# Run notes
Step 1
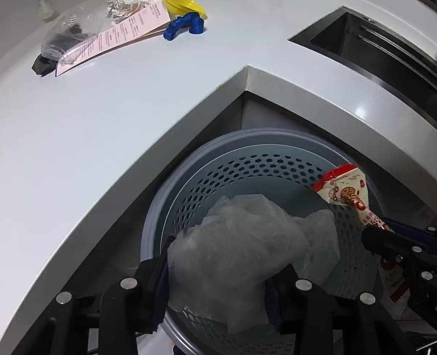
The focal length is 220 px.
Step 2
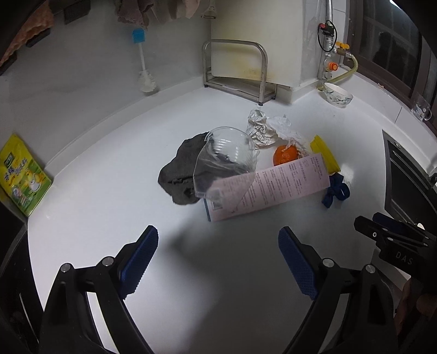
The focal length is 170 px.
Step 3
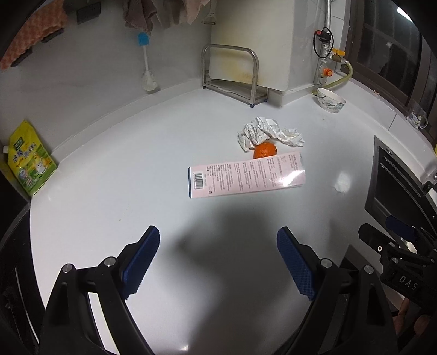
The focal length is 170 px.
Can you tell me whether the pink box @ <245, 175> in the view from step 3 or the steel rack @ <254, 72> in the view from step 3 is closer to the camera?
the pink box
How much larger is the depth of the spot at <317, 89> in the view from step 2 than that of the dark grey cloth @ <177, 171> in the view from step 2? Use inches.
11.4 inches
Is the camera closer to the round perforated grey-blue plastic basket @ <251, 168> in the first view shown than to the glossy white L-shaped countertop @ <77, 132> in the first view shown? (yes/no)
no
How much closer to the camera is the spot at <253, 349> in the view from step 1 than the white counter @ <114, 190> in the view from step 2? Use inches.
2.3 inches
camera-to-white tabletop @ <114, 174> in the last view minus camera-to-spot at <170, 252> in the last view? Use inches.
3.2 inches
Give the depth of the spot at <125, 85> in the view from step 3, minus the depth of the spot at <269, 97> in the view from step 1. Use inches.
4.6 inches
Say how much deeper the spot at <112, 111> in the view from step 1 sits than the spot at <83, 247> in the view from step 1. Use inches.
1.6 inches
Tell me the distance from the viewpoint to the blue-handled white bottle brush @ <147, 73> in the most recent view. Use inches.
14.1 inches
